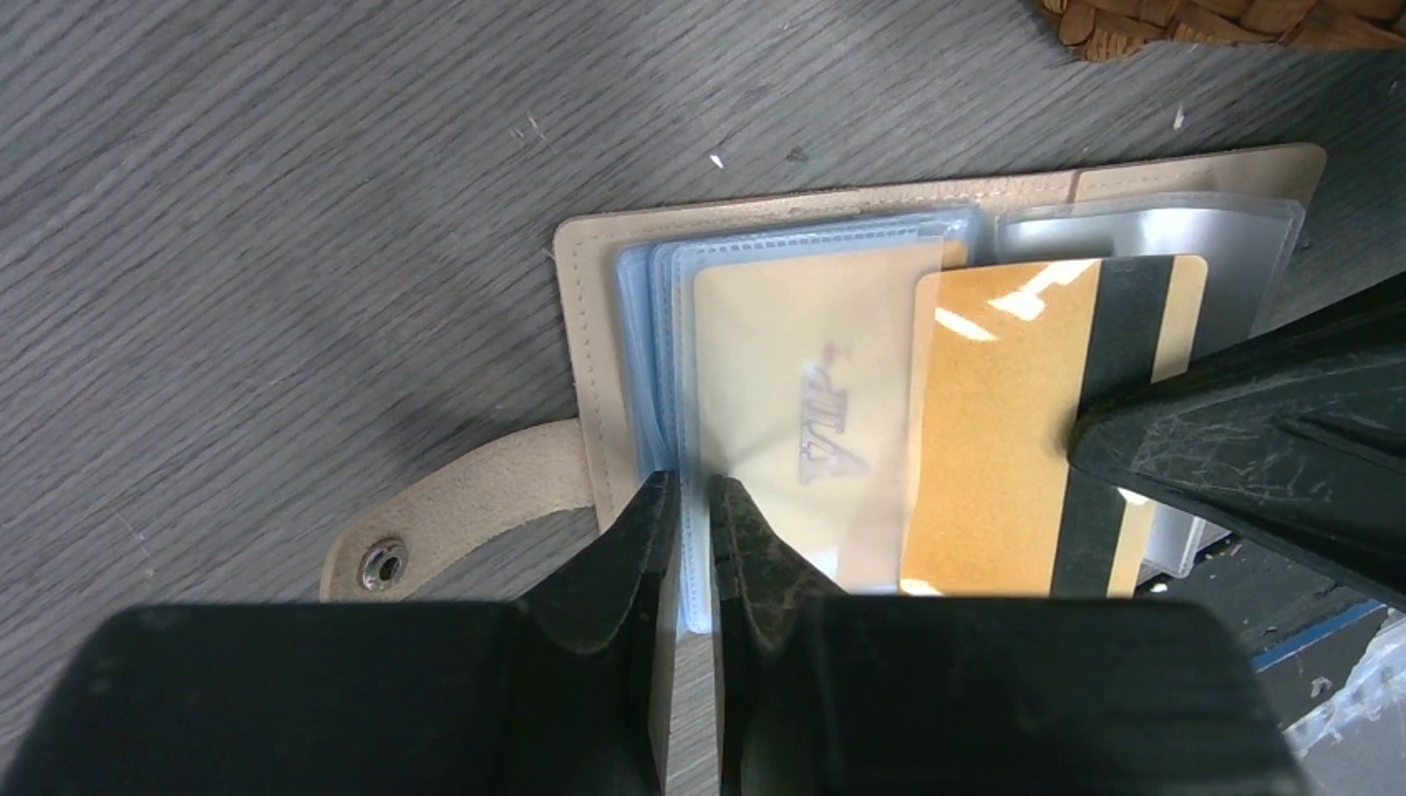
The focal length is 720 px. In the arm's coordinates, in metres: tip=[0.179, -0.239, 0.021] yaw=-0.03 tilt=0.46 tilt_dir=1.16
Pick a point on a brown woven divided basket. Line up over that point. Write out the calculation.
Brown woven divided basket: at (1119, 37)
Where the gripper would land: (679, 463)
Gap right in the image ~ 0.079 m
Gap up in the image ~ 0.084 m
Image right, in the arm's axes = (cos(yaw), sin(yaw)) = (cos(-0.03), sin(-0.03)) = (1.000, -0.030)
Image up, in the arm's axes = (-sin(yaw), cos(yaw)) = (0.030, 1.000)
Move = gap right * image right + gap up * image up = 0.079 * (1.000, -0.030) + 0.084 * (0.030, 1.000) = (0.082, 0.082) m
Goal = tip + move = (0.179, -0.239) + (0.082, 0.082) = (0.261, -0.157) m
Distance to move = sqrt(0.082**2 + 0.082**2) = 0.116 m
Lined up to begin with (within 0.02 m)? 0.116 >= 0.02, so no
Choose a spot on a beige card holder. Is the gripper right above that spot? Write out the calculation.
Beige card holder: at (446, 514)
Where the gripper would land: (679, 463)
Gap right in the image ~ -0.048 m
Gap up in the image ~ 0.001 m
Image right, in the arm's axes = (cos(yaw), sin(yaw)) = (cos(-0.03), sin(-0.03)) = (1.000, -0.030)
Image up, in the arm's axes = (-sin(yaw), cos(yaw)) = (0.030, 1.000)
Move = gap right * image right + gap up * image up = -0.048 * (1.000, -0.030) + 0.001 * (0.030, 1.000) = (-0.048, 0.002) m
Goal = tip + move = (0.179, -0.239) + (-0.048, 0.002) = (0.131, -0.237) m
Distance to move = sqrt((-0.048)**2 + 0.002**2) = 0.048 m
Lined up (within 0.02 m)? 0.048 >= 0.02, so no
